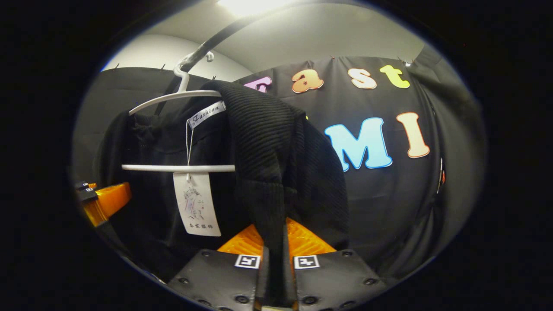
What is the distance between the camera and the spot at pixel (224,61)? Answer in cm. Leave out the unit. 185.5
Can you tell how far the spot at pixel (223,131) is from the camera? Answer in cm. Leave out the unit. 14.6
Report the depth value at the spot at pixel (262,201). Answer in cm. Leave out the unit. 9.6
Checking: how far is the spot at pixel (342,84) from my camera right now? Answer in cm. Leave out the unit. 71.3
farther from camera: the spot at pixel (364,160) than the spot at pixel (202,110)? Yes
In this picture, how far from the camera is the spot at pixel (386,128)? Answer in cm. Leave out the unit. 57.2
